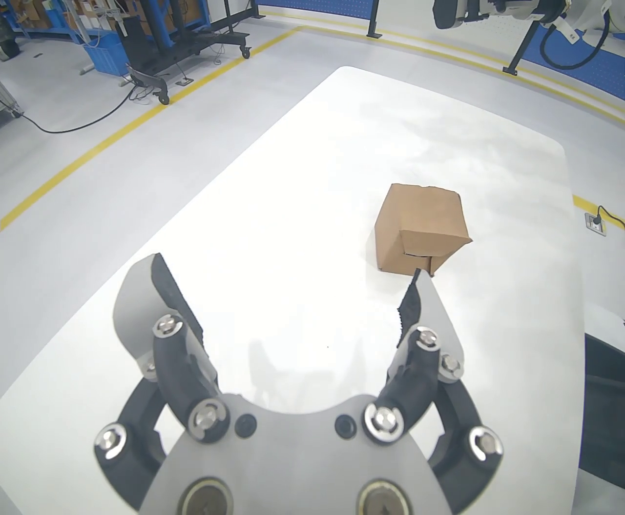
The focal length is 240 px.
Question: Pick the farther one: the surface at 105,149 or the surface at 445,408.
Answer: surface at 105,149

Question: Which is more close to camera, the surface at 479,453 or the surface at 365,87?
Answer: surface at 479,453

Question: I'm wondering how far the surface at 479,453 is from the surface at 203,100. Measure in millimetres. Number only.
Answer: 2203

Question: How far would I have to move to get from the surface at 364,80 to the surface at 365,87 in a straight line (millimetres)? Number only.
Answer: 36

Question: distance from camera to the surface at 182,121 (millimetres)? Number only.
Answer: 1563

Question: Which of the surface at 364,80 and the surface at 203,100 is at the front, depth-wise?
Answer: surface at 364,80

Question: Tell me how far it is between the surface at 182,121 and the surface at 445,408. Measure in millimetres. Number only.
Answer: 1993

